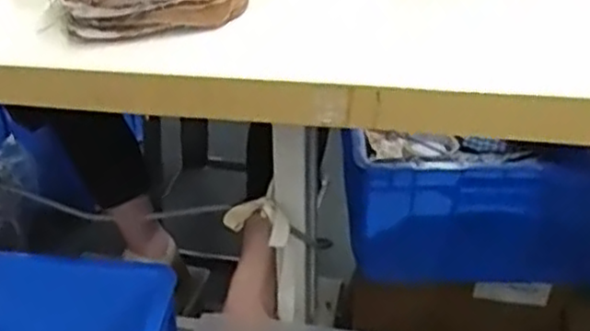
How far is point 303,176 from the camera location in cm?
81.7

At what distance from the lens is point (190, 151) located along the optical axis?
1.841 metres

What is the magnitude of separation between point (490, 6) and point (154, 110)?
0.676 metres

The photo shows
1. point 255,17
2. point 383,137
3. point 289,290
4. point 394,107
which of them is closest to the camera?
point 394,107

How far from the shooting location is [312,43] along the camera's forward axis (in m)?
1.112

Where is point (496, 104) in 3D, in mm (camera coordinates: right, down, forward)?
(145, -44, 549)

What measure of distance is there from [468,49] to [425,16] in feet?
0.284

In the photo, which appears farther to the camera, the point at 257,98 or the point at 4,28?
the point at 4,28

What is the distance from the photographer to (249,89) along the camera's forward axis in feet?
1.846

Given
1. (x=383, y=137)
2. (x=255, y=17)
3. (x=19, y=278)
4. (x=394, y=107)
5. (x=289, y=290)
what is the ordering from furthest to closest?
(x=383, y=137) > (x=255, y=17) > (x=19, y=278) > (x=289, y=290) > (x=394, y=107)

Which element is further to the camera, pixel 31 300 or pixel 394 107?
pixel 31 300

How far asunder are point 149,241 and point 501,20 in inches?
26.72

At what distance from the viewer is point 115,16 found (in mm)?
622

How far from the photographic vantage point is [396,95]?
0.549m

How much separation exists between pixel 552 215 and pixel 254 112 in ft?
1.809

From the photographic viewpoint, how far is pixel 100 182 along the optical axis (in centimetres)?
147.8

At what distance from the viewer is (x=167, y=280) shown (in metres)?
0.958

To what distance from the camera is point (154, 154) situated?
1.471 m

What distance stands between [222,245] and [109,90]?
2.794ft

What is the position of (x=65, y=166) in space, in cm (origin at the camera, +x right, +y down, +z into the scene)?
(-45.0, 0.2, 138.1)

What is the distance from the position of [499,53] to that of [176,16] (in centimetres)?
63.4

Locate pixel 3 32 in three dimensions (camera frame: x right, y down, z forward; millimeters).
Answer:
(-363, -166, 874)

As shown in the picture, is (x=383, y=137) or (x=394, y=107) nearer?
(x=394, y=107)
